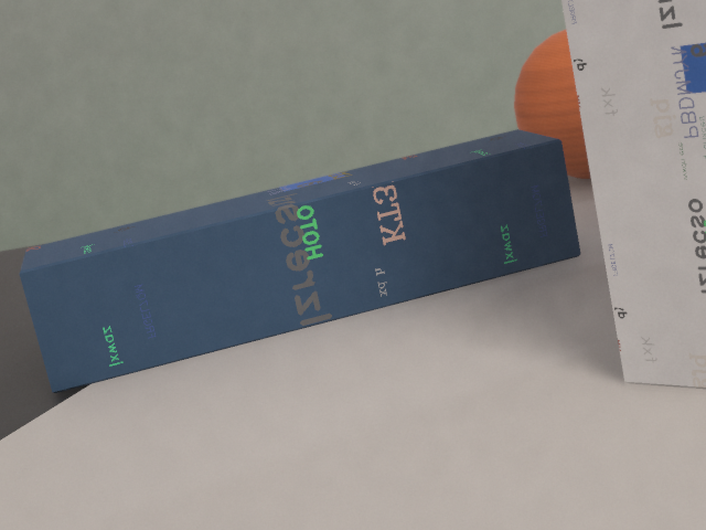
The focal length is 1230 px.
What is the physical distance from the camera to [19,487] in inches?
13.51

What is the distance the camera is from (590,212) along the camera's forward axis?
52.1 centimetres

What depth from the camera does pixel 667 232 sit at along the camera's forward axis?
0.990ft

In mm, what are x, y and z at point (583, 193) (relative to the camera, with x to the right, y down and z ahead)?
(104, -32, 560)

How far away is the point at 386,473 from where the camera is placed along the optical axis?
300mm

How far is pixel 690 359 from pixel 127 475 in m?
0.152

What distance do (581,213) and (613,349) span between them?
0.584 ft

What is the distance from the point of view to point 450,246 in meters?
0.445

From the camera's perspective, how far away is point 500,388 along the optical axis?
34.0cm

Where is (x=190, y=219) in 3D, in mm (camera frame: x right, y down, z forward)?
(-59, -17, 444)

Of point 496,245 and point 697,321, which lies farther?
point 496,245

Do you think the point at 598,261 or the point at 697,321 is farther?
the point at 598,261

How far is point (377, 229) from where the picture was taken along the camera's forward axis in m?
0.438

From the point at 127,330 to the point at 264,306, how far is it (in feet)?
0.158

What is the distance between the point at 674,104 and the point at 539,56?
0.279m

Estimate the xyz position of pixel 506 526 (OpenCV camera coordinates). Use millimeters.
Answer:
(32, 55, 260)

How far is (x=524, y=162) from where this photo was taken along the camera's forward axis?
44.5cm

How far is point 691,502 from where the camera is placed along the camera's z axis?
25.3 centimetres

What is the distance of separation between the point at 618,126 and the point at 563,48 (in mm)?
263

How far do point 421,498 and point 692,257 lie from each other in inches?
3.47
